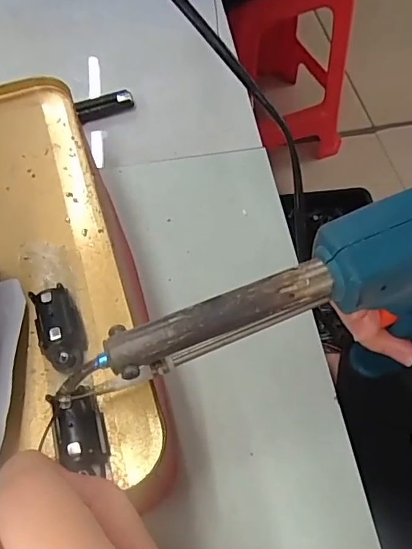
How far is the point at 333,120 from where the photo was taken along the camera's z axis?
4.375 feet

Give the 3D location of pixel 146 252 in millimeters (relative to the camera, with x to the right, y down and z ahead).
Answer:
(-38, -13, 295)

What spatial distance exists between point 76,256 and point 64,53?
0.28m

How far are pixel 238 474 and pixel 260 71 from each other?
4.774ft

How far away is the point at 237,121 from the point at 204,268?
122 mm

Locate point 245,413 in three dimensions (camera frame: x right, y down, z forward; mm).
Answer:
(19, 70, 239)

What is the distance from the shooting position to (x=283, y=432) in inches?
9.35

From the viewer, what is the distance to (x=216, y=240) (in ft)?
0.99

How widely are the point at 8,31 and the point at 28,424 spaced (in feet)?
1.24

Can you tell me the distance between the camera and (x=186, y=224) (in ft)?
1.01

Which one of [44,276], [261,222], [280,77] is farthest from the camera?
[280,77]

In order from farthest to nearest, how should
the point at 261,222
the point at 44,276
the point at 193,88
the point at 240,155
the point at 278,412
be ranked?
the point at 193,88 → the point at 240,155 → the point at 261,222 → the point at 278,412 → the point at 44,276

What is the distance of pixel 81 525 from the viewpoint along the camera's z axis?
0.10 metres

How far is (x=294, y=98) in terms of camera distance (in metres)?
1.57

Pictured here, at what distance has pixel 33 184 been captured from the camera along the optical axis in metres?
0.24

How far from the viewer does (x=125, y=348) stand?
0.513 feet

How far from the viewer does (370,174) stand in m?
1.49

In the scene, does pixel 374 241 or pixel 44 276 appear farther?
pixel 44 276

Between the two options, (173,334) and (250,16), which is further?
(250,16)

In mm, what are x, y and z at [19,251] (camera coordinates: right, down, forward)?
(-89, -11, 221)

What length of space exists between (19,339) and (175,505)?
0.10 m

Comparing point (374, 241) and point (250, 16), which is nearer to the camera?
point (374, 241)

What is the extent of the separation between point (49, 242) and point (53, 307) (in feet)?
0.14
